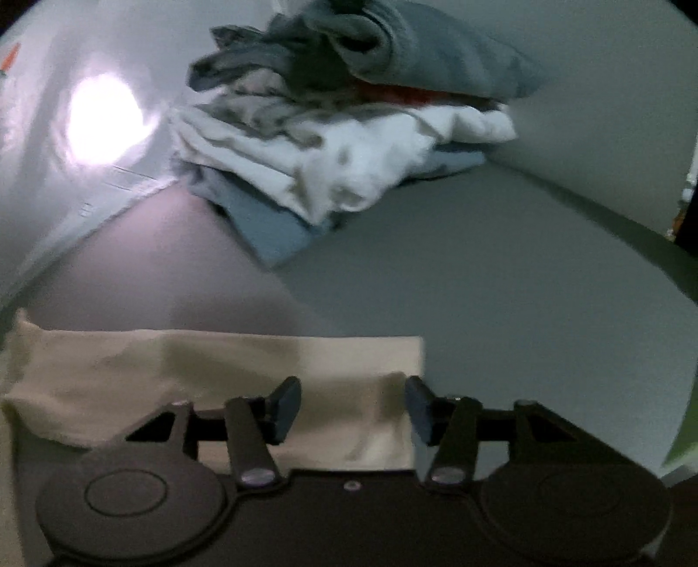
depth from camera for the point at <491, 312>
0.209 meters
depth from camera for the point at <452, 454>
0.063 meters
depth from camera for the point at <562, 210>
0.263 meters
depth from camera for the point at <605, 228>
0.240 meters
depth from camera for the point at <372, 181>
0.206 meters
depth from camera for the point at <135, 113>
0.379 meters
